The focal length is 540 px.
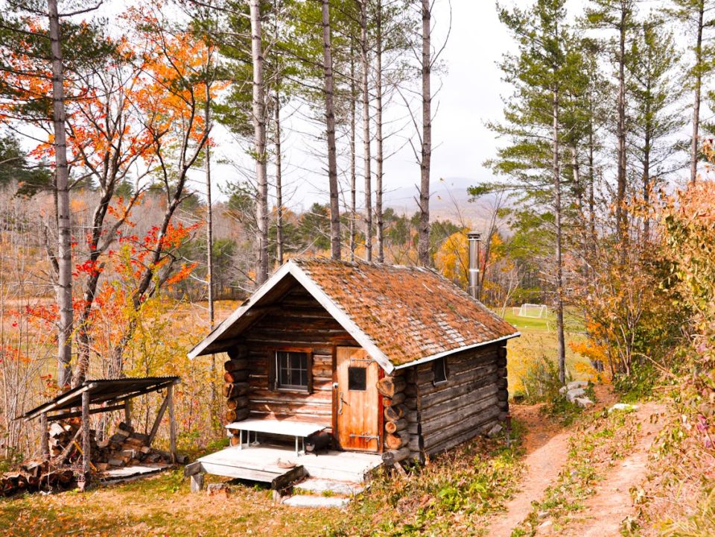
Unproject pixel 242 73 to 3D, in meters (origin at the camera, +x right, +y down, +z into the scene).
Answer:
(-3.82, -6.47, 17.95)

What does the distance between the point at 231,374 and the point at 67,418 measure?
4.01 meters

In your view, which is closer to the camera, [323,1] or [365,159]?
[323,1]

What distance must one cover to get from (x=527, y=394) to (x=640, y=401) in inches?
256

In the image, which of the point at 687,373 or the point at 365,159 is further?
the point at 365,159

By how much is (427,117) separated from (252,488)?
12039 mm

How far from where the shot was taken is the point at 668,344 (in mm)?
16062

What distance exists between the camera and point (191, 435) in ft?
55.3

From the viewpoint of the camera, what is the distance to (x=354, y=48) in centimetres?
2120

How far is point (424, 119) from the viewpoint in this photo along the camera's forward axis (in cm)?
1730

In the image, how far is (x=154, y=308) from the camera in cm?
1553

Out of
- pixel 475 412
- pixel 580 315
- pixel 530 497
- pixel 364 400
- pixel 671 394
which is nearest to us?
pixel 671 394

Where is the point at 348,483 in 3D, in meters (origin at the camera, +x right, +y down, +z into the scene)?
(-0.16, 4.10, 10.30)

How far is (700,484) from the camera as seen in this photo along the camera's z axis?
20.7 feet

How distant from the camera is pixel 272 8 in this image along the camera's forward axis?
15500mm

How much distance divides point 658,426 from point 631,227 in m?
7.13

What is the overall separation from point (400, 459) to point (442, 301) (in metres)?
5.10

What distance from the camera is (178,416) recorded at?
768 inches

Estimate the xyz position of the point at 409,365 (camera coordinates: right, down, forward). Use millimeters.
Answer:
(1007, 1891, 10516)

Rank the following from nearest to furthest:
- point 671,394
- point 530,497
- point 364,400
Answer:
point 671,394 → point 530,497 → point 364,400

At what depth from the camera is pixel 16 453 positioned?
551 inches

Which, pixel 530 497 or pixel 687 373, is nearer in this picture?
pixel 687 373

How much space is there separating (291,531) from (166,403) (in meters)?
5.96
